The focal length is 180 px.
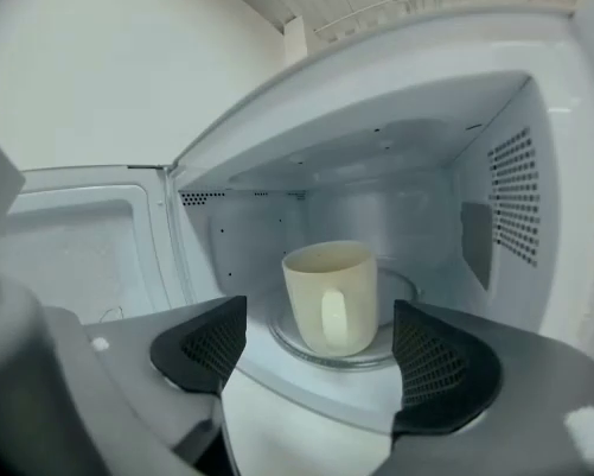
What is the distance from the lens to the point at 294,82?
6.4 cm

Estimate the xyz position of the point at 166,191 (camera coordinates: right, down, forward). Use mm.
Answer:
(-146, -48, 177)

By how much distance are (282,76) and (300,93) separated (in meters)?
0.02

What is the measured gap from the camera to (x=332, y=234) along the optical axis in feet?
1.23

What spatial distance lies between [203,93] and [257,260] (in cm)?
91.4

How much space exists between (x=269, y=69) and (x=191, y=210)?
1.45 m

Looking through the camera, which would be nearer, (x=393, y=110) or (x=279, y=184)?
(x=393, y=110)

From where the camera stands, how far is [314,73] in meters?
0.06

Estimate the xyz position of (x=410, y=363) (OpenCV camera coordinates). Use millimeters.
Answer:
(49, 59, 64)

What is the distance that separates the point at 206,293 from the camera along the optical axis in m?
0.22

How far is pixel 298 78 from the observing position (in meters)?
0.06

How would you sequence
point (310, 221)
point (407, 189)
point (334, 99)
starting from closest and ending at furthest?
point (334, 99), point (407, 189), point (310, 221)

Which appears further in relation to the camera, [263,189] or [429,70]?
[263,189]

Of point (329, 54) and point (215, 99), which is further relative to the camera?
point (215, 99)

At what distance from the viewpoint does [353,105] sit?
0.06 metres

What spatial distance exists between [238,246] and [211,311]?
20.7cm

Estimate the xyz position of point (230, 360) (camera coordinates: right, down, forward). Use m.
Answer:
(-0.033, 0.059, 0.078)

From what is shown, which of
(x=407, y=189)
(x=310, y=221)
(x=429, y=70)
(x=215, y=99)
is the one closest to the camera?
(x=429, y=70)

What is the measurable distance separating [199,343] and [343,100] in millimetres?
106

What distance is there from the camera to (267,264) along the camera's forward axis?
0.32 metres

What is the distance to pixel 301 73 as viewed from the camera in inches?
2.37

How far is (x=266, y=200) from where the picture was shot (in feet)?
1.02

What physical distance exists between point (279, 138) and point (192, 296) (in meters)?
0.21
